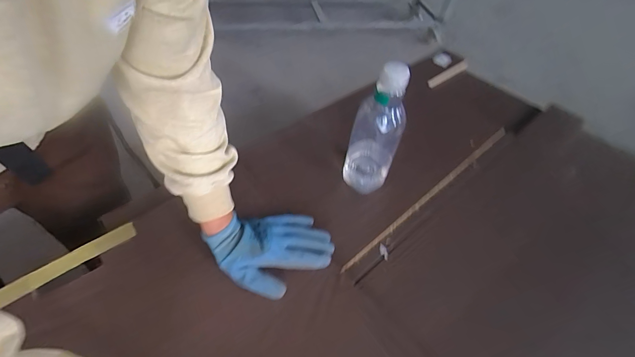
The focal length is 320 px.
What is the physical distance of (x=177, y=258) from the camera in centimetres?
49.1

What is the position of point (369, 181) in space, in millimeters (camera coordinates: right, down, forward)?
(101, 6, 609)

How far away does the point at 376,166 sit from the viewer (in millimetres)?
617

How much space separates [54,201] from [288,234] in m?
0.439

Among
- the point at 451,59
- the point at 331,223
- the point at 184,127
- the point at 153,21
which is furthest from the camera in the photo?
the point at 451,59

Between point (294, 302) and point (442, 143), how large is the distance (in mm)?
673

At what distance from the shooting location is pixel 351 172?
624 mm

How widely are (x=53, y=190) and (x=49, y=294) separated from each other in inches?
8.93

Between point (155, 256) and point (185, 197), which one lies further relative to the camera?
point (155, 256)

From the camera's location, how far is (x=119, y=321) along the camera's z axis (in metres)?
0.430

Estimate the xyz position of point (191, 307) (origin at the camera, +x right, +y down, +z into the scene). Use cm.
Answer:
(-18.3, 18.7, 45.6)

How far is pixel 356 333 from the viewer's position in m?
0.442

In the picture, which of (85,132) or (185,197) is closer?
(185,197)

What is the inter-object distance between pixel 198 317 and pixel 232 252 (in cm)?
10.5

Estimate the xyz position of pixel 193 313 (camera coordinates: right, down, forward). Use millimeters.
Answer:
(-178, 194, 452)

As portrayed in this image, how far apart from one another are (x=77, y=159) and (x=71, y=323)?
324 millimetres

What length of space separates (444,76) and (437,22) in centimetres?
182.8

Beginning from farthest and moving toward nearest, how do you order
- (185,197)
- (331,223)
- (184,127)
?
(331,223) → (185,197) → (184,127)

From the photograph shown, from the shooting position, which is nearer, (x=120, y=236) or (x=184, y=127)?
(x=184, y=127)

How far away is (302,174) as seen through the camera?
0.636 meters

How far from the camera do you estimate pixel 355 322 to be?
448 mm

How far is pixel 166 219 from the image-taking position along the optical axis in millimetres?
521

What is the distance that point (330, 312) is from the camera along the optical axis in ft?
1.500
